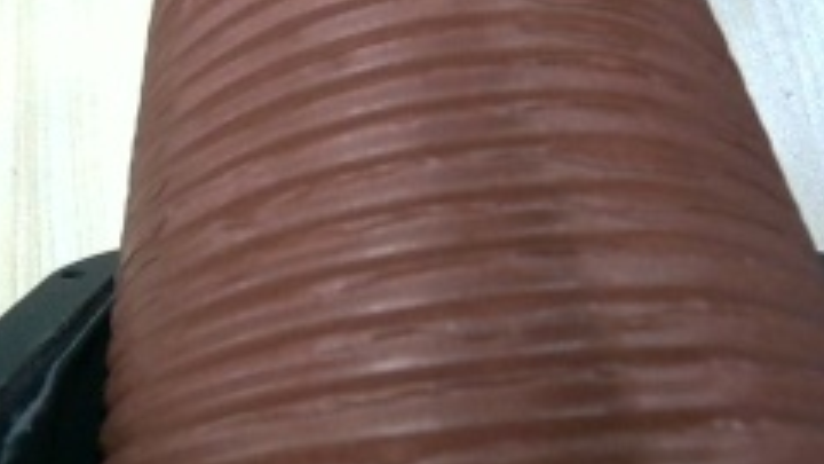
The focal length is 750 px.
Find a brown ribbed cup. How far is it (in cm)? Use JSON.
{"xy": [485, 345], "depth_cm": 5.0}
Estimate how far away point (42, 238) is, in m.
0.216
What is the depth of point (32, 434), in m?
0.064
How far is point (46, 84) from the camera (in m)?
0.226
